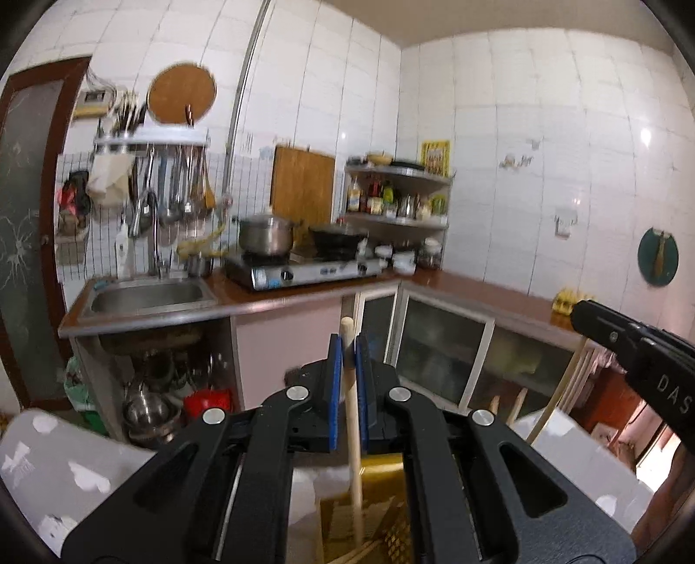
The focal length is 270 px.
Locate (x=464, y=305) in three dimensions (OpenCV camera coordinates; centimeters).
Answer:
(55.1, 13.7, 117.1)

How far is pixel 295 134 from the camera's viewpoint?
4.670 feet

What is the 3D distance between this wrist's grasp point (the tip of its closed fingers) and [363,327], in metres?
1.232

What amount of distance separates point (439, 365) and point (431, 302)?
358 mm

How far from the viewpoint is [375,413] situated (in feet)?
0.238

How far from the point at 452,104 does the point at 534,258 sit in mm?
1258

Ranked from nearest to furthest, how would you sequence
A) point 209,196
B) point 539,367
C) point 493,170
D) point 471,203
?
point 539,367 → point 209,196 → point 493,170 → point 471,203

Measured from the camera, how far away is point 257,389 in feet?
3.340

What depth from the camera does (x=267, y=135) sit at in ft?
4.305

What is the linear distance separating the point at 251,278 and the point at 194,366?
0.645 m

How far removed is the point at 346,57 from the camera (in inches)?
58.38

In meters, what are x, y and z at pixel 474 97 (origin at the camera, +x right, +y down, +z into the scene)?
(0.914, -1.294, 1.461)

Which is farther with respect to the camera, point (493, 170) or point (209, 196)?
point (493, 170)

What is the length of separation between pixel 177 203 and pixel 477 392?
1.735 metres

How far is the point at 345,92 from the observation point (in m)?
1.575

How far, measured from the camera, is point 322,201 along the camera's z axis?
1.648 m

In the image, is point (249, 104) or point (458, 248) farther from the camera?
point (458, 248)

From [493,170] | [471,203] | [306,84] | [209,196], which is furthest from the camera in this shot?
[471,203]

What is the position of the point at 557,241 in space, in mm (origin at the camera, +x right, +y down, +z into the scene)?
(1257, -212, 1235)

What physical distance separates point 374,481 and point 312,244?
1.453 meters

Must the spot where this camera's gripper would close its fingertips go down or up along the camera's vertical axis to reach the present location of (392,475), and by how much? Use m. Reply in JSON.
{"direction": "down", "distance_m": 0.112}

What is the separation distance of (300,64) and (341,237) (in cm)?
117.8

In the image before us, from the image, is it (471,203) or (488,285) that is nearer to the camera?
(488,285)

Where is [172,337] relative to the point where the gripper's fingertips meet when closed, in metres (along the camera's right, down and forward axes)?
(-0.603, 0.176, 0.638)

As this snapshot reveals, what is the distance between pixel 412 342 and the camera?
1.451 m

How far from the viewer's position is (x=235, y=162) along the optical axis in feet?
4.044

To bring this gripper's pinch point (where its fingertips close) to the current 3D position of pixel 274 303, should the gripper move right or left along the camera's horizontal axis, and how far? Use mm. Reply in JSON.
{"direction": "left", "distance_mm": 258}
